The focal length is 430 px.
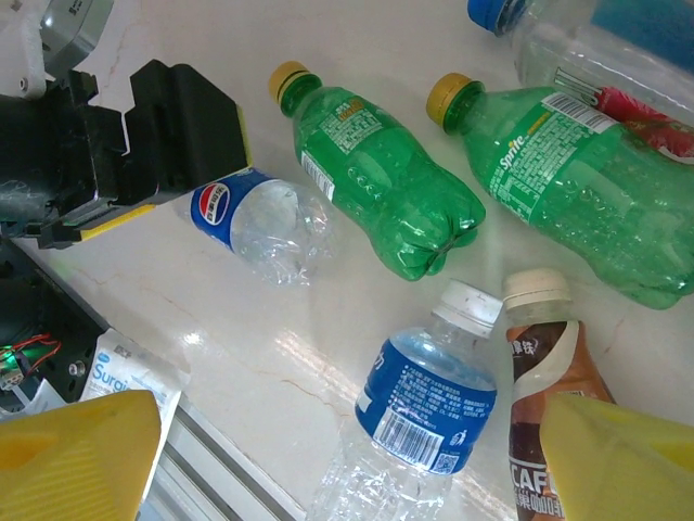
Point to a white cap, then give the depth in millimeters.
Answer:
(470, 308), 214 millimeters

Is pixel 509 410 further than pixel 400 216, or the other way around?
pixel 509 410

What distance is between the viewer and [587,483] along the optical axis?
78 millimetres

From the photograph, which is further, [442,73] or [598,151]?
[442,73]

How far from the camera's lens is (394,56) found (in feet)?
0.94

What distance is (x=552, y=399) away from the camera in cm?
9.1

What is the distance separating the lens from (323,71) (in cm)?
30.6

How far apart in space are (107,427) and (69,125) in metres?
0.16

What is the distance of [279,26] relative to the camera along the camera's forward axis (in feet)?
1.07

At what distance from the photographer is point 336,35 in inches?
12.01

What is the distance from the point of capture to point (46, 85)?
18.9 centimetres

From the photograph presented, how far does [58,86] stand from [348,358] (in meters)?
0.21

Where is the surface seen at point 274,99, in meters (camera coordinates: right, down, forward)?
(-0.046, -0.105, 0.277)

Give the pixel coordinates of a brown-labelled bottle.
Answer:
(542, 402)

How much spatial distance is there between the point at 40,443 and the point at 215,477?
0.28 metres

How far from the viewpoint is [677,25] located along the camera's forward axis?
0.596 feet

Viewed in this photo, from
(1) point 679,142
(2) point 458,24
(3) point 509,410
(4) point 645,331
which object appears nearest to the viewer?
(1) point 679,142

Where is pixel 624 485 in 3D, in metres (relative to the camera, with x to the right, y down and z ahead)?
(0.045, 0.036, 0.068)

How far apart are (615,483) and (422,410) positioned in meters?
0.13
